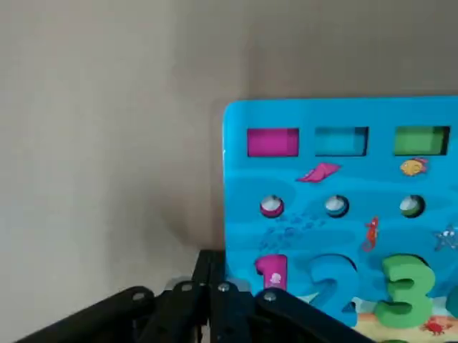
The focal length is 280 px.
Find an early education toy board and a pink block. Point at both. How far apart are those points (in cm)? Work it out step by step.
Early education toy board: pixel (340, 186), depth: about 13.6 cm
Pink block: pixel (266, 142), depth: about 13.4 cm
Offset in the image plane: about 4.2 cm
Depth offset = 13.6 - 13.4 = 0.2 cm
Straight-line distance = sqrt(offset in the image plane^2 + depth offset^2) = sqrt(4.2^2 + 0.2^2) = 4.2 cm
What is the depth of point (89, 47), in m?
0.13
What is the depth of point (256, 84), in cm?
13.5
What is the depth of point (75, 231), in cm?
15.7
